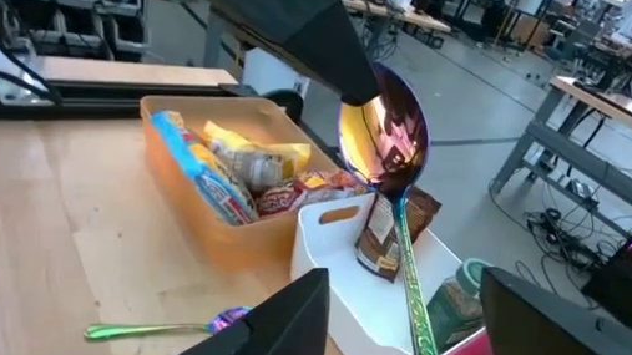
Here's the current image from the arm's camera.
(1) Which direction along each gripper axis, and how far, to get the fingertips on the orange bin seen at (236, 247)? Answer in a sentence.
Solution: The TCP reaches the orange bin seen at (236, 247) after a tool-frame translation of 13.6cm left, 11.2cm down and 26.0cm forward.
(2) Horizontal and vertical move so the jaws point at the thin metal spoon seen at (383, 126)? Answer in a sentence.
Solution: In the wrist camera view, aligning the jaws with the thin metal spoon seen at (383, 126) takes a move of 0.3cm left and 3.3cm up.
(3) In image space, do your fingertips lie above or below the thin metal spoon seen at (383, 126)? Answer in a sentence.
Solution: The fingertips appear below the thin metal spoon seen at (383, 126) in the image.
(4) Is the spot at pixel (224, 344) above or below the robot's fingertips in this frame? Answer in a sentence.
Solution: In the frame, the spot at pixel (224, 344) is below the robot's fingertips.
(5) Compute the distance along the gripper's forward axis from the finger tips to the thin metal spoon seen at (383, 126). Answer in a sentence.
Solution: Ignoring sideways offset, the thin metal spoon seen at (383, 126) is ahead of the fingertips along the tool axis by 6.2cm.
